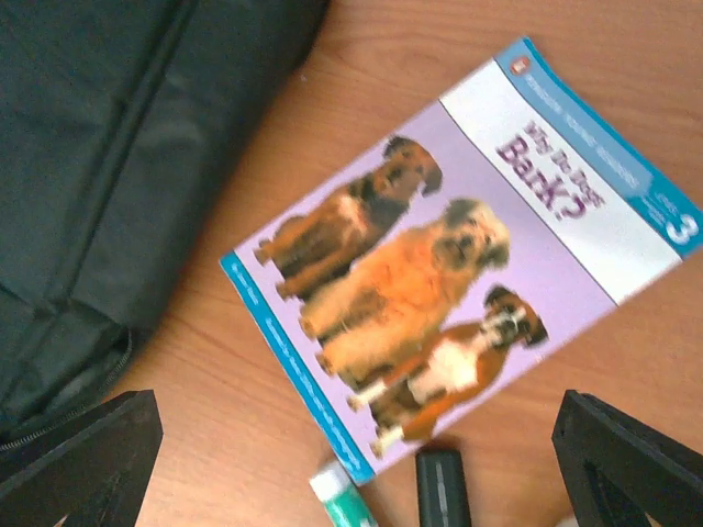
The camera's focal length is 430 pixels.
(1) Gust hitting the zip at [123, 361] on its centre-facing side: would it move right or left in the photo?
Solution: left
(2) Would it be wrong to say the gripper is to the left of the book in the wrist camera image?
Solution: no
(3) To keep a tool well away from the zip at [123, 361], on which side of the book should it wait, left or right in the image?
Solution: right
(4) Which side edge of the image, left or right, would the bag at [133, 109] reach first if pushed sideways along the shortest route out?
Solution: left
